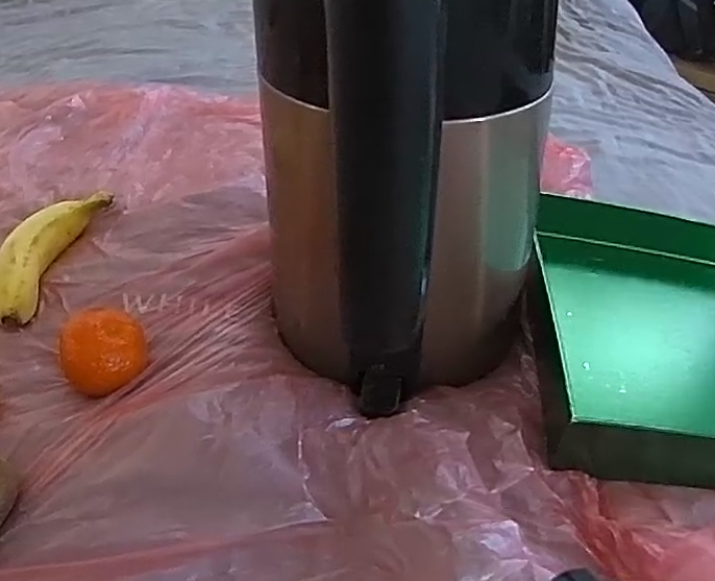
Compare the depth of pixel x=714, y=58 and pixel x=352, y=545; which is closer to the camera? Answer in a sentence.
Pixel x=352, y=545 is closer to the camera.
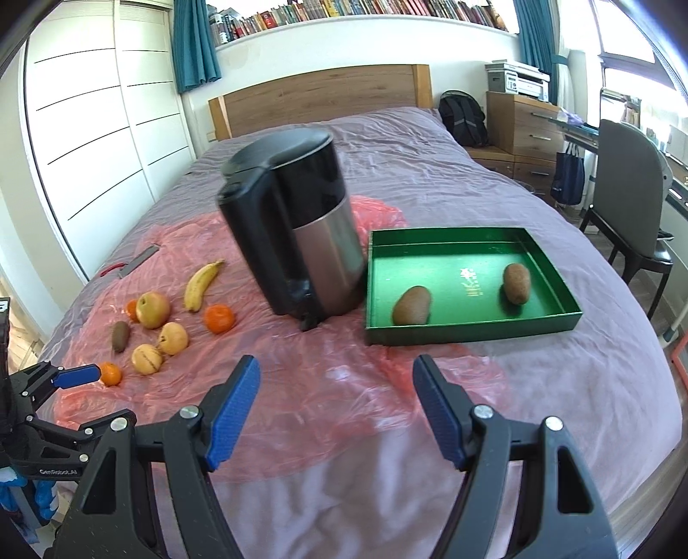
Compare the depth of pixel x=336, y=181 and pixel x=142, y=315; which is closer to the camera? Answer in a sentence.
Pixel x=336, y=181 is closer to the camera.
